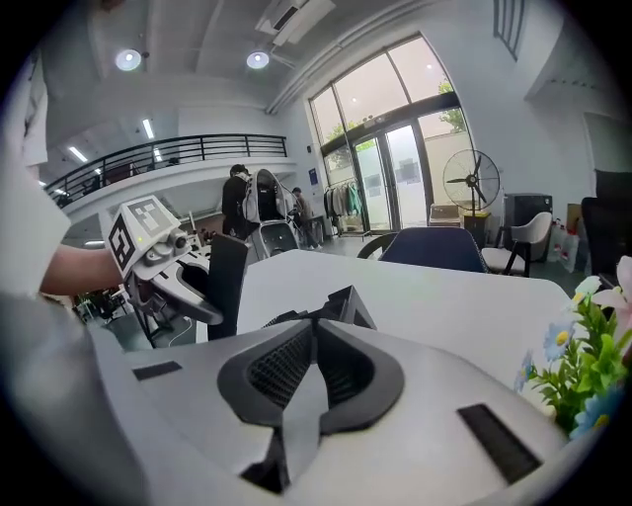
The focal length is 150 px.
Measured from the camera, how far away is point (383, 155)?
281.7 centimetres

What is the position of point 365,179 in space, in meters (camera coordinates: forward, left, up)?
(3.322, -1.194, 1.617)

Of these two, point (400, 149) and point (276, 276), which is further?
point (400, 149)

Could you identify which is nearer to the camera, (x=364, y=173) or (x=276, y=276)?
(x=276, y=276)

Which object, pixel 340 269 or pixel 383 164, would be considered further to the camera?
pixel 383 164

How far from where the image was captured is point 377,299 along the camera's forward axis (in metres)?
0.318

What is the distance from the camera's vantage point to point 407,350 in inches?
2.38

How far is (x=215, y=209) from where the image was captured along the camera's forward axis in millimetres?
4562

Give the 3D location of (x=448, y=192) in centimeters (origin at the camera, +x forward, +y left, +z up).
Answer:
(150.3, -173.1, 70.9)

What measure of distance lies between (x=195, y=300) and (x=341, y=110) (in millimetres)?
4591

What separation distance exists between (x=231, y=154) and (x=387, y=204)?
4.222 metres

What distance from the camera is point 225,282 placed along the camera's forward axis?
150 millimetres

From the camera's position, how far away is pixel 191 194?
11.146 feet

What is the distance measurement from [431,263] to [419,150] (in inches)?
120.88

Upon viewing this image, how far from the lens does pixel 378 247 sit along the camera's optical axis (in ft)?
3.656

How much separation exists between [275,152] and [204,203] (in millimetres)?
2821

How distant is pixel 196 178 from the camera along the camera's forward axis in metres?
2.708
